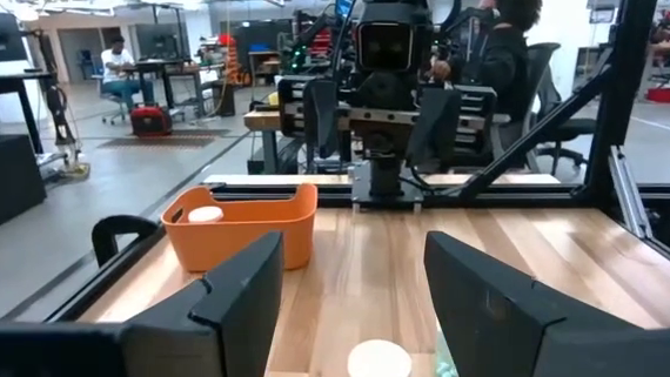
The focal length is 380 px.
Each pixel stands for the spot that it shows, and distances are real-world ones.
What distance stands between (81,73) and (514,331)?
6.257 meters

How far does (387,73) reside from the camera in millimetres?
329

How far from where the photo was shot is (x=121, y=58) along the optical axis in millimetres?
4642

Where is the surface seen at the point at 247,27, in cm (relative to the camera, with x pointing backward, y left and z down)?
(-466.0, 108.5, -199.5)

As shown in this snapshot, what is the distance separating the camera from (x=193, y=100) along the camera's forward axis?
5.354m

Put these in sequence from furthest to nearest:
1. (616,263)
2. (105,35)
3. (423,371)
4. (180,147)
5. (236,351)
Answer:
(105,35) > (180,147) > (616,263) > (423,371) > (236,351)

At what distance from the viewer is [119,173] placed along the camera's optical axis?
3.619m

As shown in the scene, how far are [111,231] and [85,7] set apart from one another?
5.131 meters

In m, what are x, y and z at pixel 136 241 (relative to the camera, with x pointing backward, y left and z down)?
(-0.557, 0.294, 0.078)

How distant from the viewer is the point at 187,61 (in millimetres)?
4715

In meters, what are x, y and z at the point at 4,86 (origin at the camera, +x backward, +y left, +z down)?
(-3.183, 2.856, -0.883)

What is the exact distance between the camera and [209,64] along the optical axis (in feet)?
15.760

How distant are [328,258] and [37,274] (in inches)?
88.30

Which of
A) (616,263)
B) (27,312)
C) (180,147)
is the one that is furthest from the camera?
(180,147)

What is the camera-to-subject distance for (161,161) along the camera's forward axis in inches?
153.33

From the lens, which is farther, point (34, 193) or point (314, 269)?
point (34, 193)

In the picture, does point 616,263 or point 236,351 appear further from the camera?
point 616,263

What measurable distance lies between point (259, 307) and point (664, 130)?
5.097 metres

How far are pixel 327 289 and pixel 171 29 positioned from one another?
495.8 centimetres

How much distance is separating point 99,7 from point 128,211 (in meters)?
3.133

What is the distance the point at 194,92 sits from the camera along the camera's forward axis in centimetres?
543.3

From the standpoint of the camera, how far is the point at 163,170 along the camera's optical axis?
3.602 m

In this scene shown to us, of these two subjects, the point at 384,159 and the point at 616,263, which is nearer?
the point at 616,263
